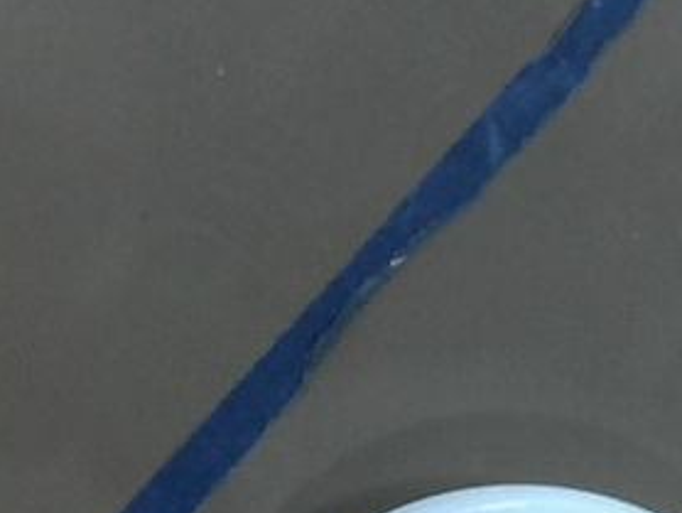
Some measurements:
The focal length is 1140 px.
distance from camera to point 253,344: 8.0 in
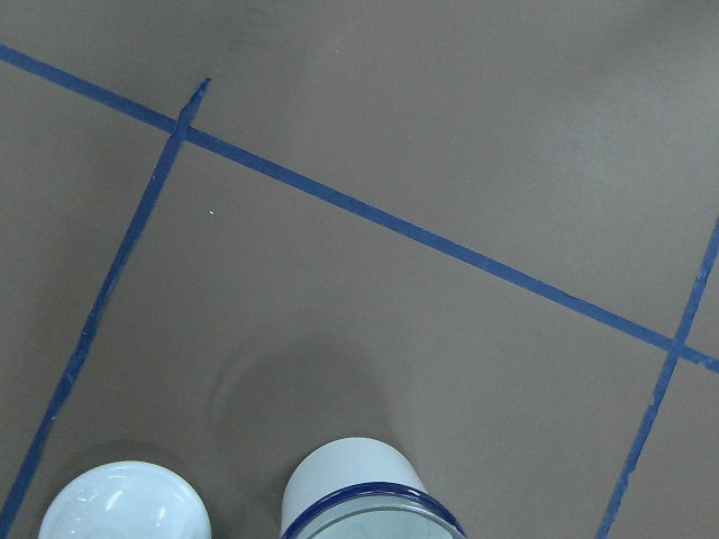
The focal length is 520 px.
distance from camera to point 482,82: 14.9 in
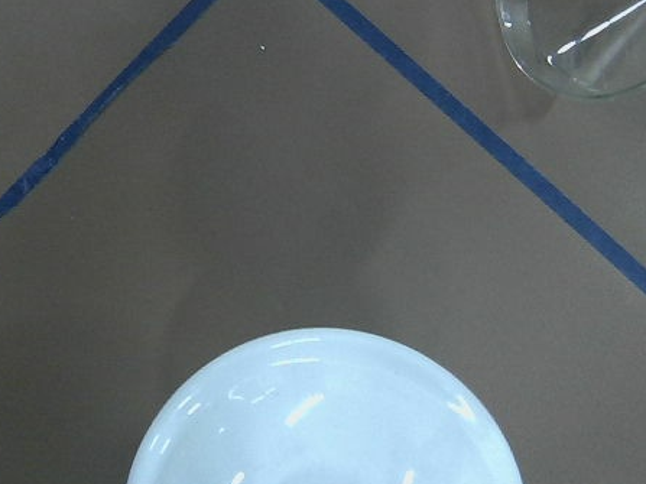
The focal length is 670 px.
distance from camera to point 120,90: 13.4 in
